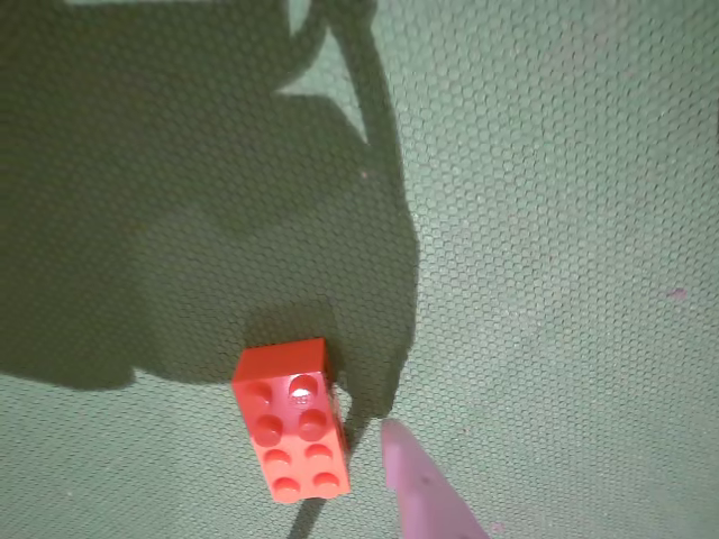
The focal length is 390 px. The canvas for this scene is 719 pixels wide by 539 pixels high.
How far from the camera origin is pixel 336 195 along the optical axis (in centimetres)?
8.3

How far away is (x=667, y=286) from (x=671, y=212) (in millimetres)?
19

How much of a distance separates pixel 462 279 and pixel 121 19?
86 mm

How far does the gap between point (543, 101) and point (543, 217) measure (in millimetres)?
24

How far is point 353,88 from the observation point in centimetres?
7.6

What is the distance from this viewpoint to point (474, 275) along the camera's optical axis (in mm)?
92

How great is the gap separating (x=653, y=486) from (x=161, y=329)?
0.504 ft

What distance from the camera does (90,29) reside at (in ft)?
0.230

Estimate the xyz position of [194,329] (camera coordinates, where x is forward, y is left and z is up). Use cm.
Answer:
(9.3, 3.2, -0.8)

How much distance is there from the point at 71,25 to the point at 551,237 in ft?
0.344

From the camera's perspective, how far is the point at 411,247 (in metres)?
0.089

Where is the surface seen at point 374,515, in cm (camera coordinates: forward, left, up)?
(11.8, -1.4, -6.7)

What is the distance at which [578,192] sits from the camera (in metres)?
0.085

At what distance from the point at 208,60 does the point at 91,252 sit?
47mm

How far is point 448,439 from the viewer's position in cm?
10.9

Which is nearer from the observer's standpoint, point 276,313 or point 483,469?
point 276,313

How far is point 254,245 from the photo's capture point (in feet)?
0.284

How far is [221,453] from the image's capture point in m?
0.106

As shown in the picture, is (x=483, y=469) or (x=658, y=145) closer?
(x=658, y=145)

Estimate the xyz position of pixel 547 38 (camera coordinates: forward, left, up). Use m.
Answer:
(0.075, -0.042, 0.049)

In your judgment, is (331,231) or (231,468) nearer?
(331,231)
